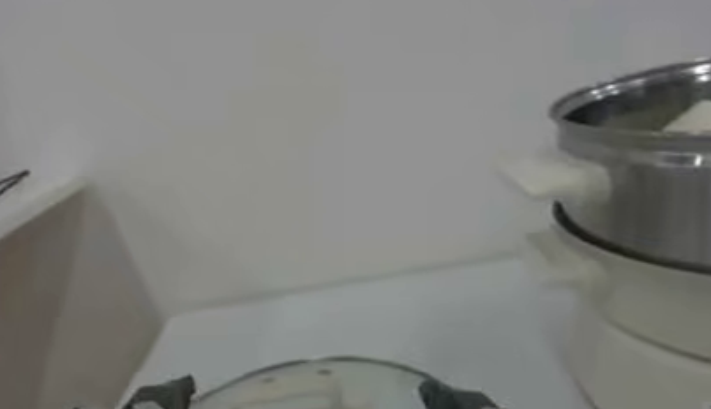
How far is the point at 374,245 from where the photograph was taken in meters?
0.74

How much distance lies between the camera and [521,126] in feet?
2.31

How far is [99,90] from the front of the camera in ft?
2.23

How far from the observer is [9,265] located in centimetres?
73.1

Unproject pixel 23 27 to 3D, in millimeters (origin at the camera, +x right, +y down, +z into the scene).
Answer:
(-394, -211, 660)

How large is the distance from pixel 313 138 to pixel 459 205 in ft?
0.64

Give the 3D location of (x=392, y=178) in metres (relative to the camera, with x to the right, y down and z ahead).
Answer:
(0.042, -0.030, 0.716)

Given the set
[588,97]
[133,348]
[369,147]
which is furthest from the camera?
[133,348]

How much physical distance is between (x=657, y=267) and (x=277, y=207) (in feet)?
1.54

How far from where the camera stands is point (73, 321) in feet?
2.48

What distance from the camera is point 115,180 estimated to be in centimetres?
70.9

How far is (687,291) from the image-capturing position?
13.04 inches

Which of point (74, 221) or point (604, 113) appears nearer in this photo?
point (604, 113)

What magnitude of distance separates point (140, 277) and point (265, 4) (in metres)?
0.38

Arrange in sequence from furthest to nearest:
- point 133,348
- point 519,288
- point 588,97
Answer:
point 133,348, point 519,288, point 588,97

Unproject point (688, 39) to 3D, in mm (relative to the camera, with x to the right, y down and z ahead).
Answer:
(355, -175, 681)

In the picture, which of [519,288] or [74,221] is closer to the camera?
[519,288]

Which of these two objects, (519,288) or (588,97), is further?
(519,288)

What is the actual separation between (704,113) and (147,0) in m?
0.56

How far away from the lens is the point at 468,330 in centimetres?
59.0

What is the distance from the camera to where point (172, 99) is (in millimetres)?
686

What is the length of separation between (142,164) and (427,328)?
1.303ft

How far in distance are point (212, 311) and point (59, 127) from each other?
0.30 metres
